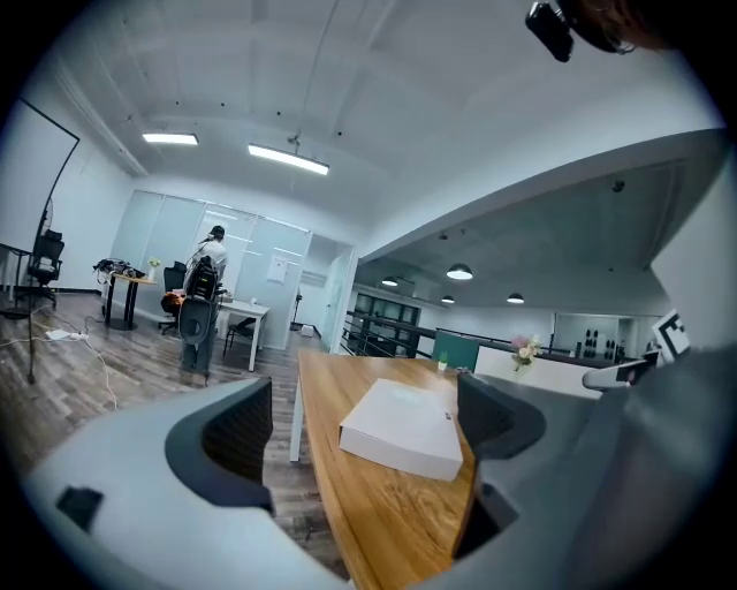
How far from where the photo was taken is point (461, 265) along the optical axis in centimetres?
327.3

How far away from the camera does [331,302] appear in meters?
4.202

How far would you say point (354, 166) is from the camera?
2.755 meters

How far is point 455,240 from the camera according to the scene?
4.024 m

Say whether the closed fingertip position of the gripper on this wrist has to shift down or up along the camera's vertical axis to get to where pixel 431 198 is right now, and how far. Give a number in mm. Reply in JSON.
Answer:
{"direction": "up", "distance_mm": 1223}

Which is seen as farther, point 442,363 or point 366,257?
point 366,257

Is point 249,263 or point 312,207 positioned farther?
point 312,207

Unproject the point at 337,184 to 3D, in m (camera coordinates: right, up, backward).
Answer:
(-0.620, 2.290, -3.263)

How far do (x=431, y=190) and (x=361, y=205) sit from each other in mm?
2125

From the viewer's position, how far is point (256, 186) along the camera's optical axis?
2808mm

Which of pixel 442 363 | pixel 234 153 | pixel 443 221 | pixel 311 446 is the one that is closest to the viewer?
pixel 311 446

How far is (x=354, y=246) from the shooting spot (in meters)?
3.660

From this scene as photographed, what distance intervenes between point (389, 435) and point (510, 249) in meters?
5.043

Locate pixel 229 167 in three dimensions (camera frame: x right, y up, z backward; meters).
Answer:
(-2.822, 2.597, -2.520)

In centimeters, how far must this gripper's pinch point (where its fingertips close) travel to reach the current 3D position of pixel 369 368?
85.3

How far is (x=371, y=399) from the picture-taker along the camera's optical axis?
0.437 m

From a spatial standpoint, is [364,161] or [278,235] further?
[278,235]

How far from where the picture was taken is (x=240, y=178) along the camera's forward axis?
104.34 inches

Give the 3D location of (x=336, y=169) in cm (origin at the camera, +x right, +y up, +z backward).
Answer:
(-58.4, 236.1, -286.4)

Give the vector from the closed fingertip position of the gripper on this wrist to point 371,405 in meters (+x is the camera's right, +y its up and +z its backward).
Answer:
(0.002, -0.231, -0.293)

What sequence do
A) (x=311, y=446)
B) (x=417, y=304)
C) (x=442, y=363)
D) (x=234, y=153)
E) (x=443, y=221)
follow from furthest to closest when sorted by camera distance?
(x=417, y=304) → (x=234, y=153) → (x=443, y=221) → (x=442, y=363) → (x=311, y=446)

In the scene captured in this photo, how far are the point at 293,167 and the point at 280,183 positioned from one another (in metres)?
0.499

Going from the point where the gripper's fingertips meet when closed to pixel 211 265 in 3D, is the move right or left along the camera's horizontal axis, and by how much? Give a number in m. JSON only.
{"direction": "left", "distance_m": 1.604}

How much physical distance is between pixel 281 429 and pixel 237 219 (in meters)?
3.484

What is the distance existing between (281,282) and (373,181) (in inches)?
104.62

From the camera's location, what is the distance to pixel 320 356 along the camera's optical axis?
925mm

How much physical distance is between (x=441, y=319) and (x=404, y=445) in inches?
253.05
